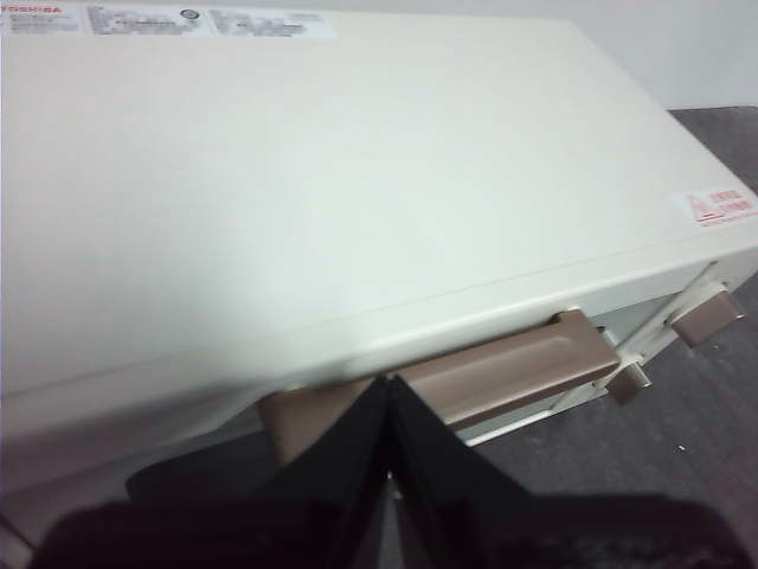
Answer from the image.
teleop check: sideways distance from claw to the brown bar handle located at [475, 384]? right 2.9 centimetres
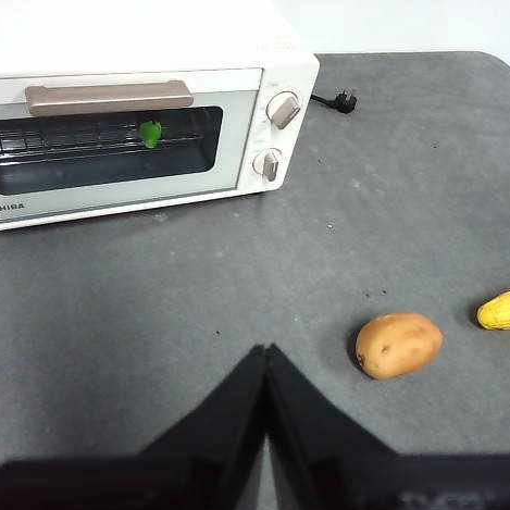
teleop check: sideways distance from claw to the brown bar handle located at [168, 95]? left 8.4 centimetres
